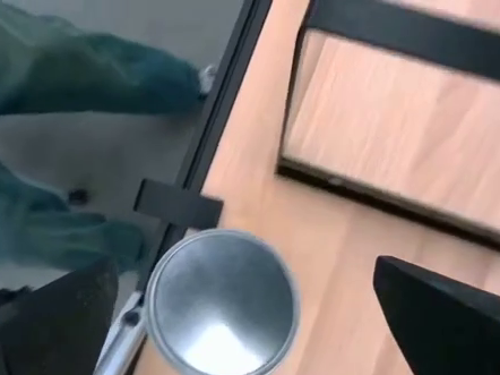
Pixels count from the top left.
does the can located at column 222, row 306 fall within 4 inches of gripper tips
yes
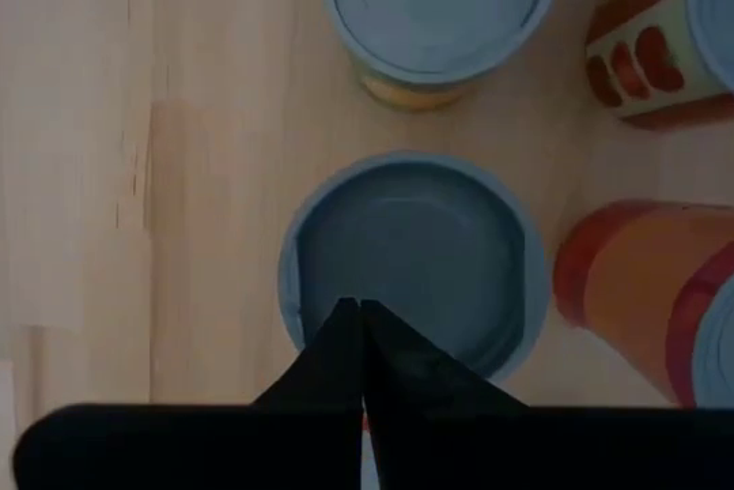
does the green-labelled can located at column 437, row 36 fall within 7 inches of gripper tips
yes
